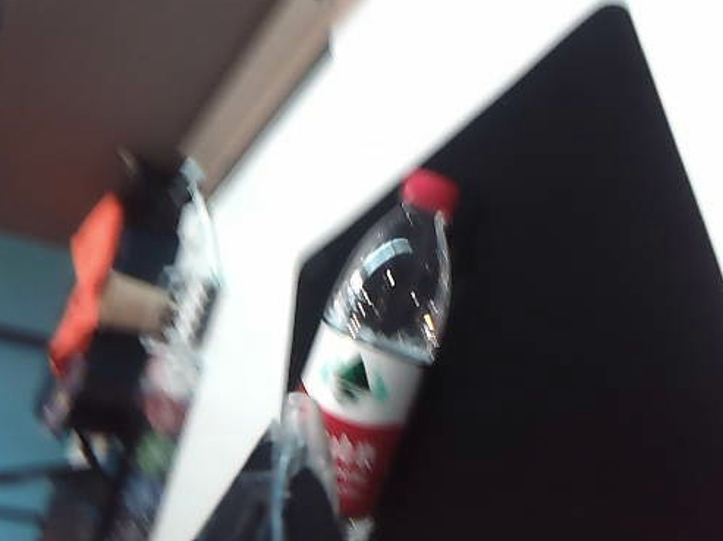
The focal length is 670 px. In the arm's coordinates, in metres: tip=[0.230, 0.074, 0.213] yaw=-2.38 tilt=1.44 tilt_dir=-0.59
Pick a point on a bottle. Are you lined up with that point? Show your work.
Bottle: pixel (382, 351)
Going straight down, the gripper lands: right of the image
Error right in the image ~ -0.174 m
Error up in the image ~ 0.142 m
Image right, in the arm's axes = (cos(yaw), sin(yaw)) = (cos(-2.38), sin(-2.38)) = (-0.724, -0.690)
Image up, in the arm's axes = (-sin(yaw), cos(yaw)) = (0.690, -0.724)
Move = error right * image right + error up * image up = -0.174 * (-0.724, -0.690) + 0.142 * (0.690, -0.724) = (0.224, 0.017) m
Goal = tip + move = (0.230, 0.074) + (0.224, 0.017) = (0.454, 0.091) m
Distance to move = sqrt(0.224**2 + 0.017**2) = 0.225 m
Lined up (within 0.02 m)? 0.225 >= 0.02, so no
